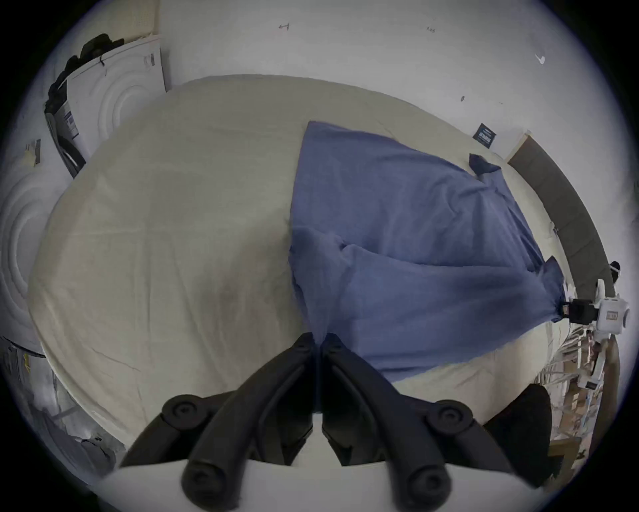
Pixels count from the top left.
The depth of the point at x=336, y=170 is twenty-five centimetres.
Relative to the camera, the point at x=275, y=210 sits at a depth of twenty centimetres.
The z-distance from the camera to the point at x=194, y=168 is twenty-one centimetres.
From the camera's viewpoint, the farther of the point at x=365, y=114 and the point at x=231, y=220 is the point at x=365, y=114.
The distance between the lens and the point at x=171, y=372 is twelve centimetres.
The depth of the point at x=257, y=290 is seventeen centimetres.
